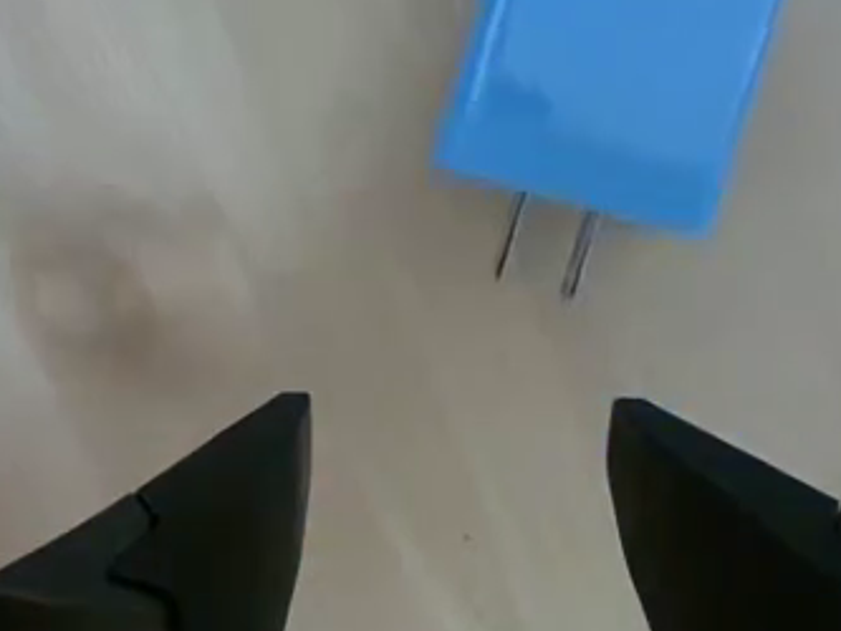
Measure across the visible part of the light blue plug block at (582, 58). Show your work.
Real size: about 4.3 cm
Edge pixels: (476, 27), (750, 108)
Size in pixels = sqrt((750 - 476)^2 + (108 - 27)^2) = 286 px
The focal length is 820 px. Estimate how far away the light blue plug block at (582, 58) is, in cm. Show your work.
Distance from the camera = focal length * real size / size in pixels = 820 * 4.3 / 286 = 12.3 cm
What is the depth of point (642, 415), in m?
0.099
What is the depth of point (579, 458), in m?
0.161
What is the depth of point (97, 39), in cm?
15.1
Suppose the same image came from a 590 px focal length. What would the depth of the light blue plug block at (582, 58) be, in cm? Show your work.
Distance from the camera = focal length * real size / size in pixels = 590 * 4.3 / 286 = 8.9 cm
